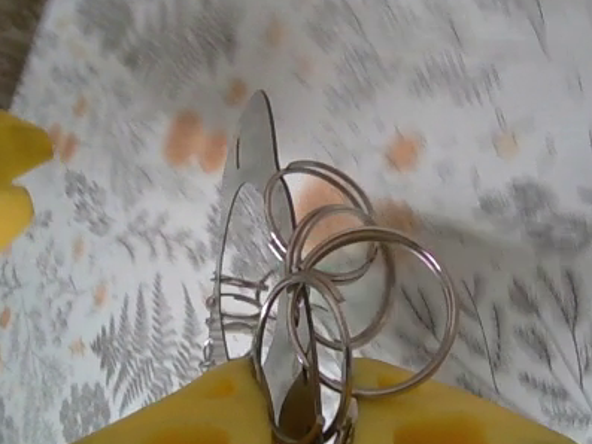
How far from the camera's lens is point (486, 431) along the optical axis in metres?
0.07

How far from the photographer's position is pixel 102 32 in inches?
20.53

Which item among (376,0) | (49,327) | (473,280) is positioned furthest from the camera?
(49,327)

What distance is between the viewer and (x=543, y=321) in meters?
0.21

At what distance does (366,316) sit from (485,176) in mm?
81

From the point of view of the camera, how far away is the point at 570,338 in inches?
8.02

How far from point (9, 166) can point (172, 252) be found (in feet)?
0.39

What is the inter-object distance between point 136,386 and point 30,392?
0.15 meters

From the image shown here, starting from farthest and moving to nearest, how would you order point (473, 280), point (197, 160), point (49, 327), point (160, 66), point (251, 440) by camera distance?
point (49, 327) > point (160, 66) > point (197, 160) > point (473, 280) > point (251, 440)

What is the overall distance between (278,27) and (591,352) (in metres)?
0.25

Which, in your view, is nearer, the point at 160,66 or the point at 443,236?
the point at 443,236

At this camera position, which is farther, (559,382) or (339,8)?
(339,8)

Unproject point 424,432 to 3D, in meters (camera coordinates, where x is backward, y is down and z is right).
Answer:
(-0.073, 0.026, 0.016)

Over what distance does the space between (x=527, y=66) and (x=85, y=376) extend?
13.89 inches

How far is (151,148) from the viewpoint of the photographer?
42.0cm

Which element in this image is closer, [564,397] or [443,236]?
[564,397]

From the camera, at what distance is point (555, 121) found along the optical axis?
22.0 centimetres

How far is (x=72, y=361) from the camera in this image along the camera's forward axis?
0.44m

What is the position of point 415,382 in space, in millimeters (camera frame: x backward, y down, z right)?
(-82, 22, 16)

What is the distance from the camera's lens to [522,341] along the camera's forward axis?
215 millimetres

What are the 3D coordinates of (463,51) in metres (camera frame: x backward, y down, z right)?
(-0.253, -0.076, 0.075)

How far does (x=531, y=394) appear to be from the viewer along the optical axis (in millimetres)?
210

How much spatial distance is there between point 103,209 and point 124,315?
0.09m
